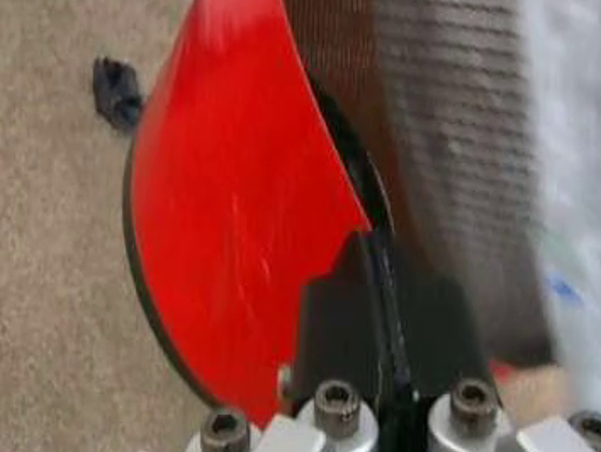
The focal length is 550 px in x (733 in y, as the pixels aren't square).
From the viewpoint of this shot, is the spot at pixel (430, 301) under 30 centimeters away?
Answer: Yes.
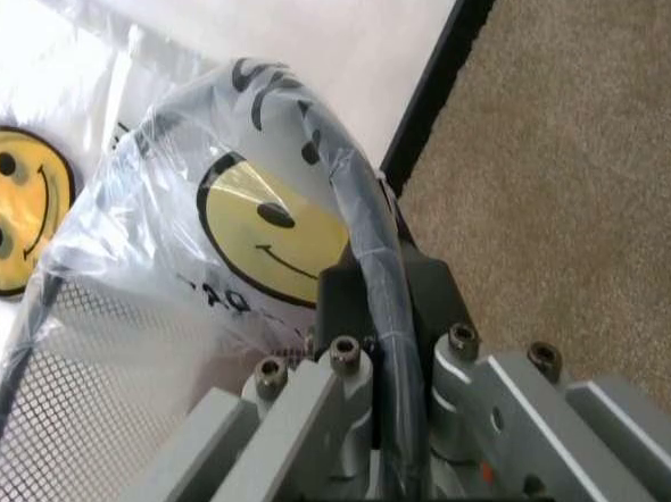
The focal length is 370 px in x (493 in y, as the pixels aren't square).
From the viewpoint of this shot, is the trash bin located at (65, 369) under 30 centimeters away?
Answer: Yes.
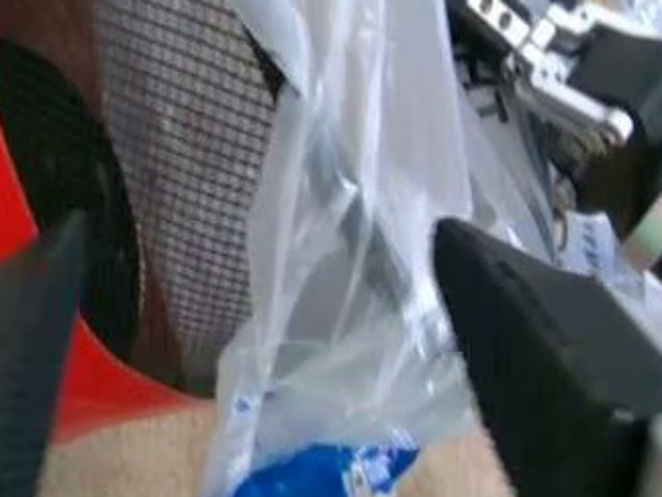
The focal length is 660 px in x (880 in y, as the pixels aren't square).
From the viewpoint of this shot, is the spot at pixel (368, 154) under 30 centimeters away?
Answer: Yes.
